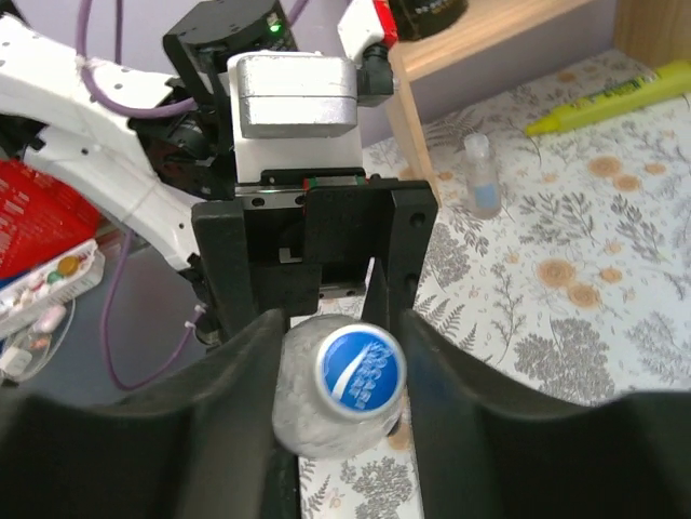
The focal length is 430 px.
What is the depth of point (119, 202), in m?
0.446
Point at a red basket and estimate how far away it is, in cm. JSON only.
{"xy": [46, 218], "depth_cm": 82.4}
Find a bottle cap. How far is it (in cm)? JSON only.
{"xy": [361, 361], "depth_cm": 11.9}
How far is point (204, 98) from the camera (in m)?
0.248
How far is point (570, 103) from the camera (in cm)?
60.5
